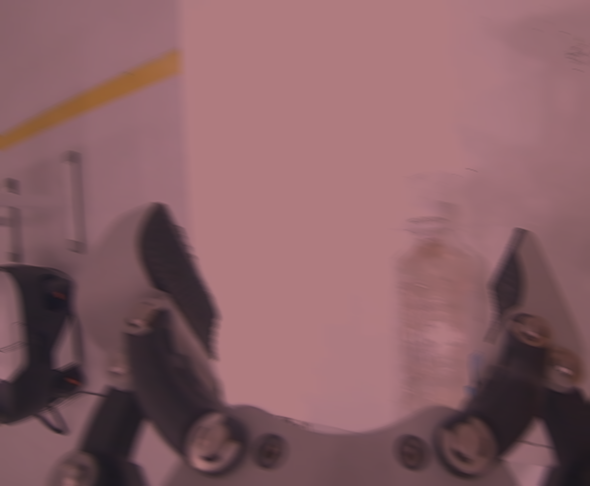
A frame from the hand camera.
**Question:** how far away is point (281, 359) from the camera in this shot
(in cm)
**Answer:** Maybe 36.5 centimeters.

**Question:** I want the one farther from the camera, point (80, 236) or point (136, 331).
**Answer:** Point (80, 236), it's more distant.

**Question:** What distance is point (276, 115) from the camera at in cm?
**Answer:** About 34.1 centimeters from the camera.

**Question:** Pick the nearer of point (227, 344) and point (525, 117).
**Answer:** I'd say point (525, 117).

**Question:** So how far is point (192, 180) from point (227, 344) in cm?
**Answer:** I'd say 19.5 centimeters.

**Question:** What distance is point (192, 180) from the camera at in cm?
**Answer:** Somewhere near 41.3 centimeters.

